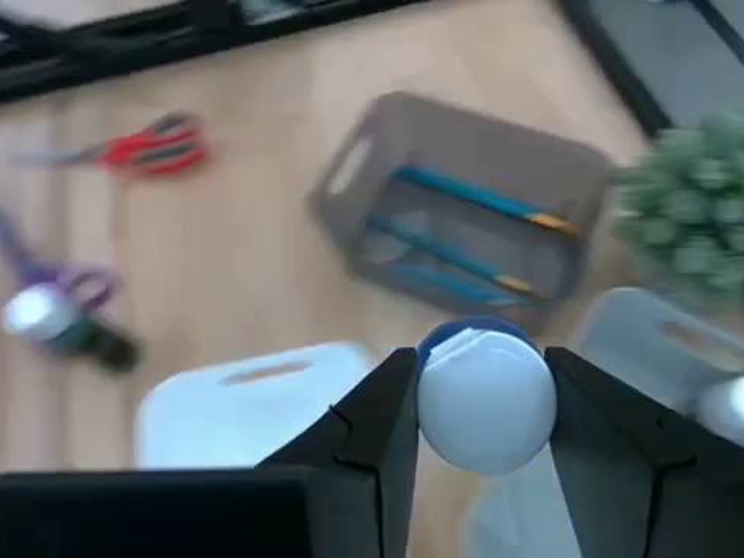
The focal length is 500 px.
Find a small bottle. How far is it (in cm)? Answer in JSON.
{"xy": [47, 320], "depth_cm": 30.7}
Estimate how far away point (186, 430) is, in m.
0.296
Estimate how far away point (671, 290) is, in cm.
31.7
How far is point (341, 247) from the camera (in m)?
0.402
